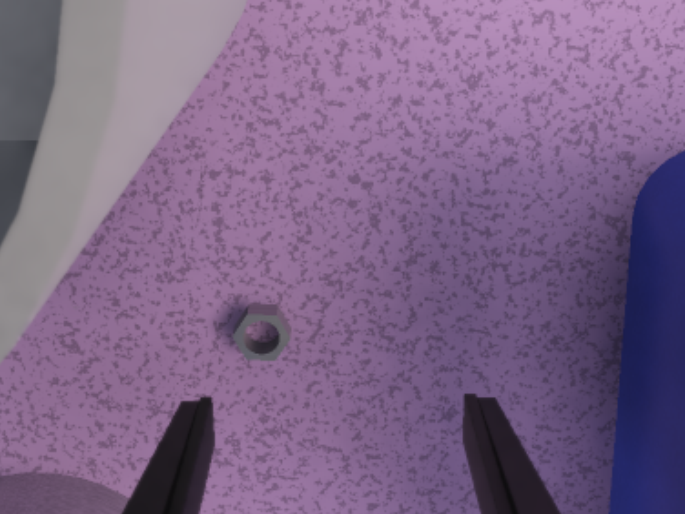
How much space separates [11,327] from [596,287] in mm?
141

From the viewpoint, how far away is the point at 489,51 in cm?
15.4

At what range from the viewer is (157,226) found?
164 millimetres

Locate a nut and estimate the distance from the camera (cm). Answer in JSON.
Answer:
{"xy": [255, 347], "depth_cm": 17.1}

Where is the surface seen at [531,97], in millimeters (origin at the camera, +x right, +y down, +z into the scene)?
(34, -29, 157)

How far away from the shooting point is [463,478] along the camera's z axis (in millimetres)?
187

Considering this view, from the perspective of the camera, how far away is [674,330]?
0.488 ft

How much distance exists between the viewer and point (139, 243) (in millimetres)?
165

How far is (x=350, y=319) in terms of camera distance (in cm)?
17.3

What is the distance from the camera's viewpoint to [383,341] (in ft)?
0.572

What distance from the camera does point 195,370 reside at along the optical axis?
17.6 centimetres

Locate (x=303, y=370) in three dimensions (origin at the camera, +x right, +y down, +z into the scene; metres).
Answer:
(-0.008, 0.023, 0.176)
